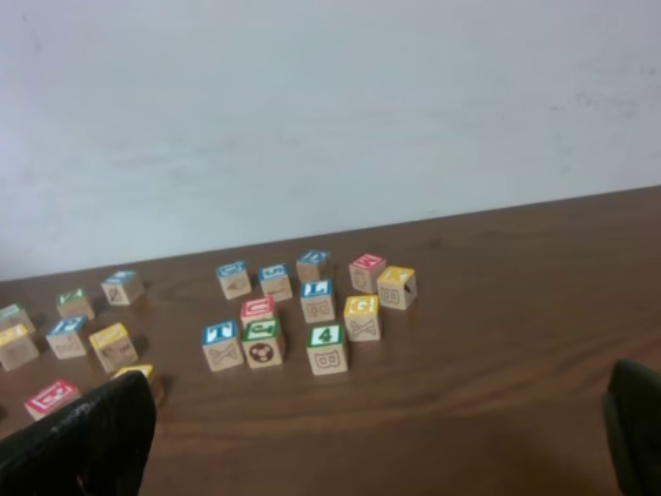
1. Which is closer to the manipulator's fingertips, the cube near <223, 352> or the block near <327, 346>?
The block
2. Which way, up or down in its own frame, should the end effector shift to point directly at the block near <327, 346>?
Down
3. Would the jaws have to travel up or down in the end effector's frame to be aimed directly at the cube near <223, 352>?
Down
